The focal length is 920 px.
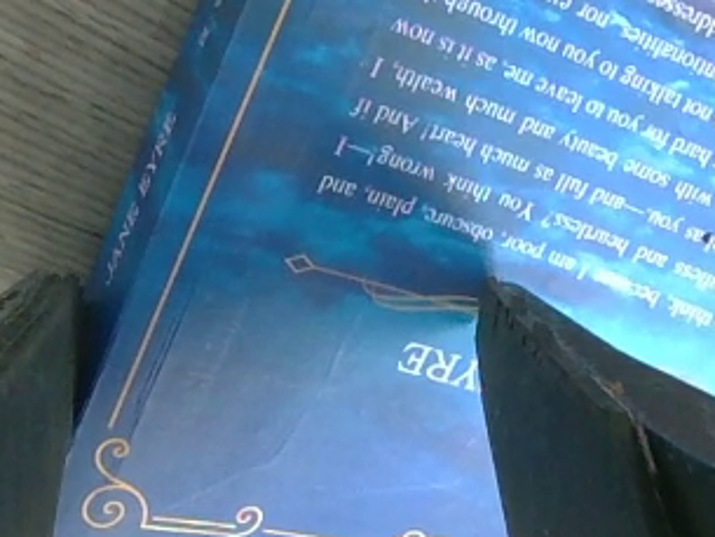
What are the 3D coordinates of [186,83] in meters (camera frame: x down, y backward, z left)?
(-0.027, -0.133, 0.025)

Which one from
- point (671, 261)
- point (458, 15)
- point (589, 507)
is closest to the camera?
point (589, 507)

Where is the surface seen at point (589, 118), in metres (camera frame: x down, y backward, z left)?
(-0.023, -0.142, -0.035)

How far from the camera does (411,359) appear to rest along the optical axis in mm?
152

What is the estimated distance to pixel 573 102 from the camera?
0.458ft

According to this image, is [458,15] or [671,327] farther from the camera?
[671,327]

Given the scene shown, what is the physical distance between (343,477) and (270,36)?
0.08 meters

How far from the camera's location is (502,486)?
0.14 meters

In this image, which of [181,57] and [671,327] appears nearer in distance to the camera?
[181,57]

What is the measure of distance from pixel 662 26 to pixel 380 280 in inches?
2.25

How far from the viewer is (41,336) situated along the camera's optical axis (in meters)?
0.12

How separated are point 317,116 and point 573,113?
40mm

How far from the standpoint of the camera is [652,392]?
0.10 m

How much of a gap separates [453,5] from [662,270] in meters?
0.06

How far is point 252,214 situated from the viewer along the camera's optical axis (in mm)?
134

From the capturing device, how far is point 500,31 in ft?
0.43

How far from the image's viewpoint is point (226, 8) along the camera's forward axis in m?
0.13

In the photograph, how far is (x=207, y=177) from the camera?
13.0 centimetres

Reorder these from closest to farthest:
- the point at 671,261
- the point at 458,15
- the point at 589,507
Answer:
the point at 589,507 → the point at 458,15 → the point at 671,261

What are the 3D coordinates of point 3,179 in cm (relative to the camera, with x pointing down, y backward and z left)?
(-1.4, -14.5, 5.7)

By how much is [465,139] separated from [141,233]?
50mm

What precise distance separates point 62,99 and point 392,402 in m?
0.07
